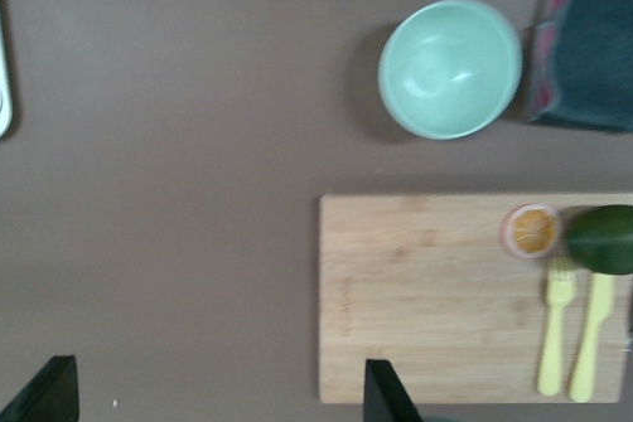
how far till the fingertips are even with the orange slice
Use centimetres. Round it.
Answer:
33
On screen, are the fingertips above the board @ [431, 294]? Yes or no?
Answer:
no
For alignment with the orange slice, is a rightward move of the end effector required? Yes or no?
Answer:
yes
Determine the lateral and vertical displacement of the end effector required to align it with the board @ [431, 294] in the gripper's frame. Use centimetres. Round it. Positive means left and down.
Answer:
-20, 9
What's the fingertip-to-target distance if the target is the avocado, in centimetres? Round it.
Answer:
44
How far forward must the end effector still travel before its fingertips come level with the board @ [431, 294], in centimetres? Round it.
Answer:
34
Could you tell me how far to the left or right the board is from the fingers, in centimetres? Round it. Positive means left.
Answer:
-20
